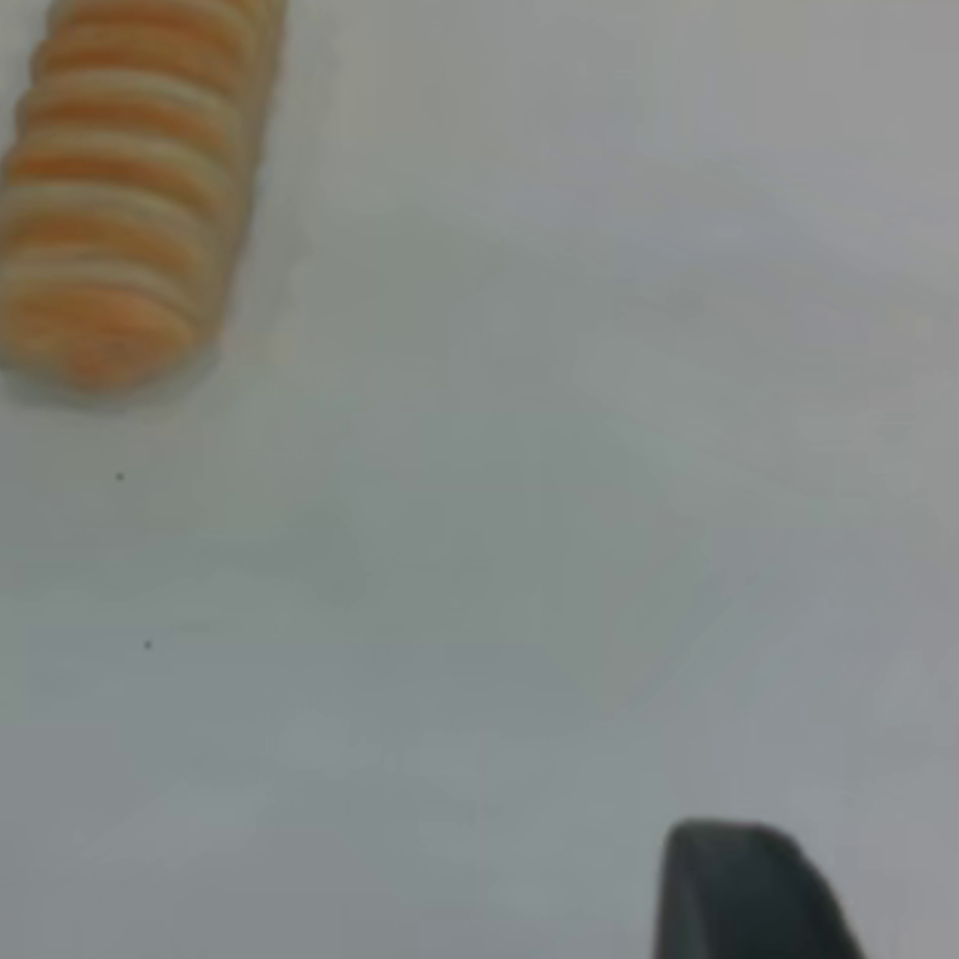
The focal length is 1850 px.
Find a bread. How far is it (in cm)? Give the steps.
Location: (117, 221)
Edge pixels: (19, 113), (255, 177)
Apparent size = √((255 - 19)² + (177 - 113)²) = 245 px
Actual size ≈ 6.2 cm
Distance = focal length · actual size / apparent size = 1850 · 6.2 / 245 = 46.8 cm
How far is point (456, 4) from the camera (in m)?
0.529
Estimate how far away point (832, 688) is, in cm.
44.2
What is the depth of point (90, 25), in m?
0.477
